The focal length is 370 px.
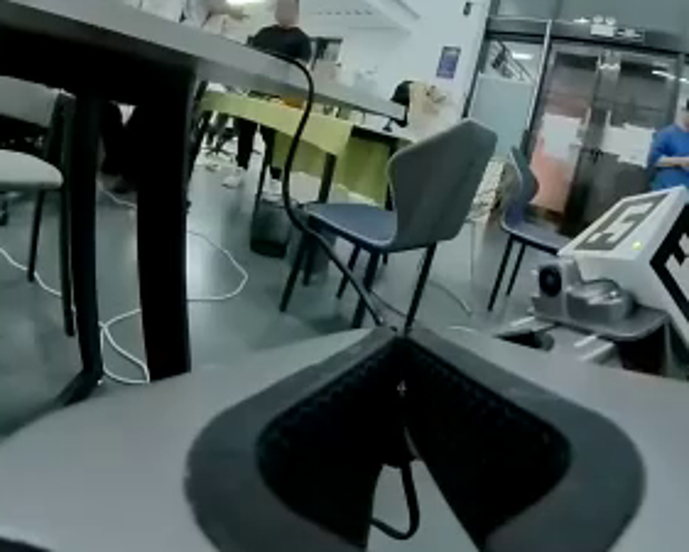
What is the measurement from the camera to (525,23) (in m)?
3.595

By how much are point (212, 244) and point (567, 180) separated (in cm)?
395.5

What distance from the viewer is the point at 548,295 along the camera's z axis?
0.212 meters

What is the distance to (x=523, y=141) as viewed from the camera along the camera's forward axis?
403.6 centimetres

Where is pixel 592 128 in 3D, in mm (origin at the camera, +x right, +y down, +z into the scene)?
(2891, -1562, 3500)

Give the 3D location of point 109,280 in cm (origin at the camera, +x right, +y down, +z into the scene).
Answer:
(-82.8, 5.7, 127.1)

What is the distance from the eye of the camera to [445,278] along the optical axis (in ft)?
6.891

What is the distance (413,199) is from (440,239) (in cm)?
25.1

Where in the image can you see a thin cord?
(408, 469)

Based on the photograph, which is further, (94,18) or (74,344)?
(74,344)

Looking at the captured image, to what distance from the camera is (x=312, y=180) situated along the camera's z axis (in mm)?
2380

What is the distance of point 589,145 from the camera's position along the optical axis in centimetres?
357.0

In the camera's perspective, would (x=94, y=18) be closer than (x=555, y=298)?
Yes

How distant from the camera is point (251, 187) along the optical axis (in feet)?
9.749

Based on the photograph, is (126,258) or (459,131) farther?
(126,258)

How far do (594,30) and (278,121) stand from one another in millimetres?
4149

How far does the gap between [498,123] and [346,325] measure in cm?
397.0

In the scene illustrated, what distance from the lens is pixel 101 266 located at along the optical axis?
4.387 ft
